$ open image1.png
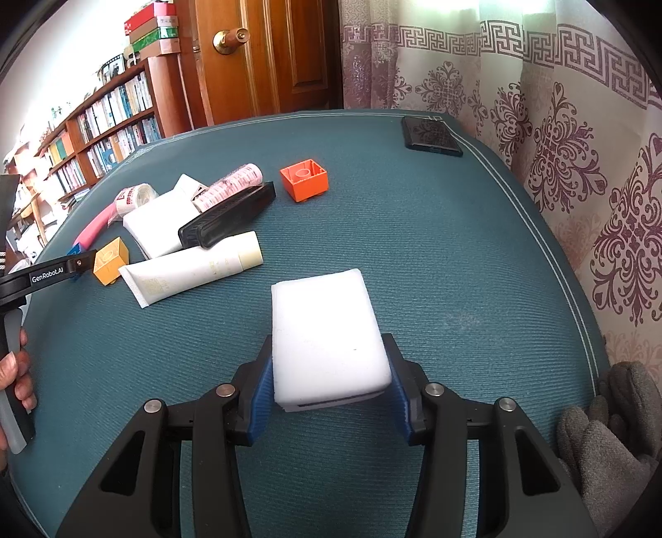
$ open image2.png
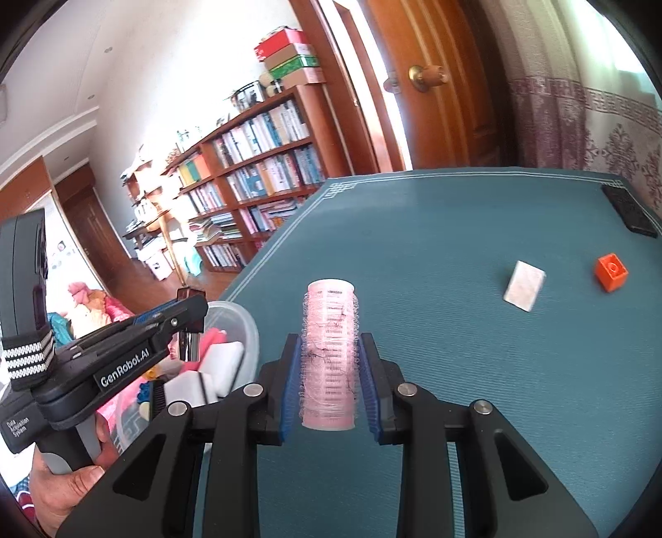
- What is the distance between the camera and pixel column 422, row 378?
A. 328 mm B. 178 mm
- B.
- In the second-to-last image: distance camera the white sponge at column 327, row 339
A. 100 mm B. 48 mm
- A.
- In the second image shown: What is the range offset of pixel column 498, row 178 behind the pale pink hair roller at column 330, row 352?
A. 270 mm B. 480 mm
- A.
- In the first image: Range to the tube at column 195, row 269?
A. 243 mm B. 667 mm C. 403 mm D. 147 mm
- D.
